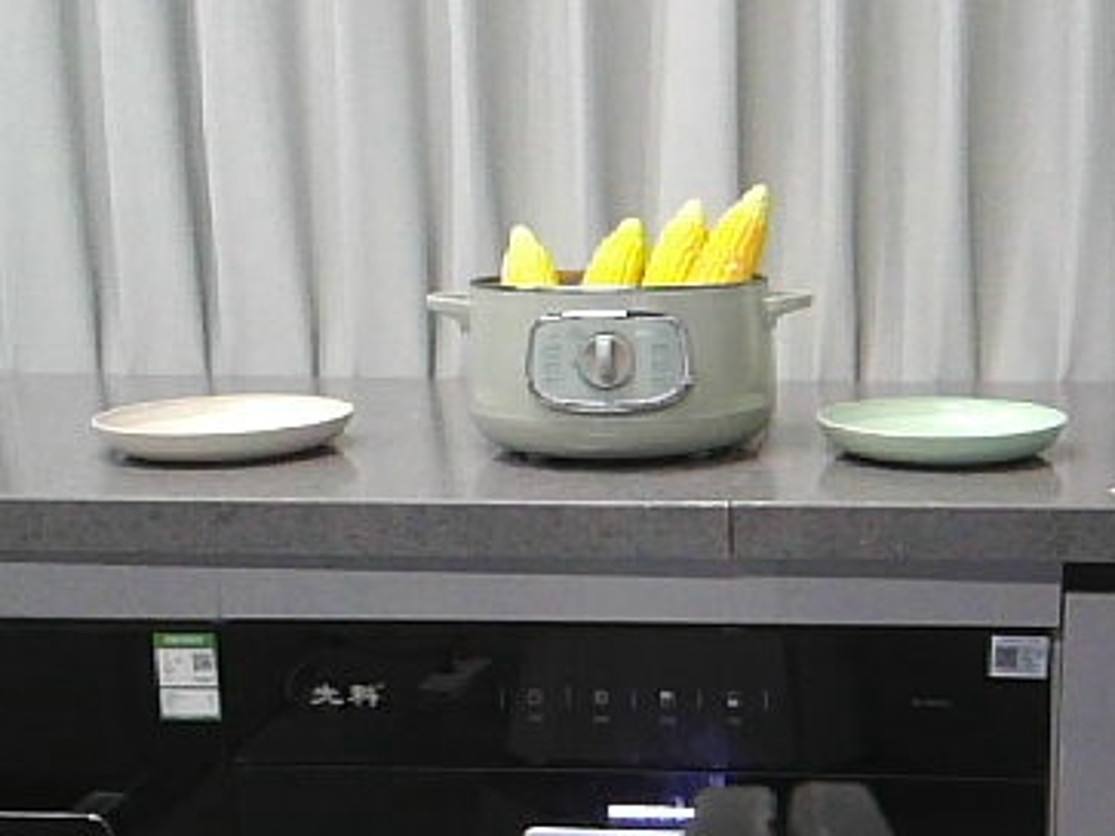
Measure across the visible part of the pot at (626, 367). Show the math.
Physical size ≈ 24.0 cm
Edge pixels: (465, 367), (772, 367)
Apparent size = 772 - 465 = 307 px
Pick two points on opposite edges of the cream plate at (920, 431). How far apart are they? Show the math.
Physical size ≈ 17.8 cm
Edge pixels: (824, 431), (1058, 431)
Apparent size = 1058 - 824 = 234 px
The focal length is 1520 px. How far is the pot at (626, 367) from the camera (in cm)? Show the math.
Distance = focal length · physical size / apparent size = 1520 · 24.0 / 307 = 118.8 cm
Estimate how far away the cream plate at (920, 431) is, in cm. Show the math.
Distance = focal length · physical size / apparent size = 1520 · 17.8 / 234 = 115.6 cm
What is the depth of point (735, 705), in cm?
109.1
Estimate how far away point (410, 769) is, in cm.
111.6
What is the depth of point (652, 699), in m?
1.09
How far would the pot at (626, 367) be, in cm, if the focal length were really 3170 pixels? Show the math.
Distance = focal length · physical size / apparent size = 3170 · 24.0 / 307 = 247.8 cm
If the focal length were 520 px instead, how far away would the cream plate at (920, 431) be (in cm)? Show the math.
Distance = focal length · physical size / apparent size = 520 · 17.8 / 234 = 39.6 cm
